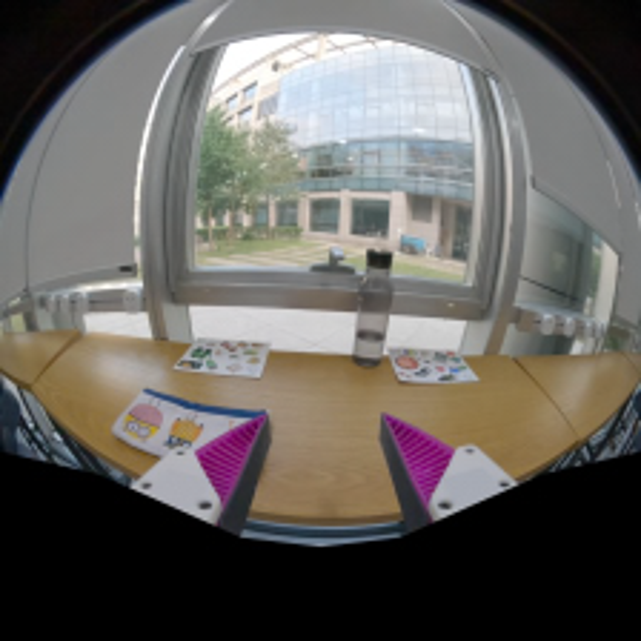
Tell me the distance between the camera and the dark bottle located at (376, 304). A rough figure will do. Don't guess: give missing if it isn't shown.
In this image, the depth of the dark bottle located at (376, 304) is roughly 50 centimetres.
What depth would a depth sensor at the camera report for the wooden table located at (321, 402)? A rough figure will do. Don't guess: give missing if it isn't shown.
From the viewpoint of this photo, the wooden table located at (321, 402) is 44 centimetres away.
Camera-to-point (196, 161) range? A rough figure will do.
From the lens, point (196, 161) is about 52 centimetres away.
Could you work out the distance between point (453, 387) and point (321, 224)? A rough figure will do.
Between point (453, 387) and point (321, 224), the distance is 50 centimetres.
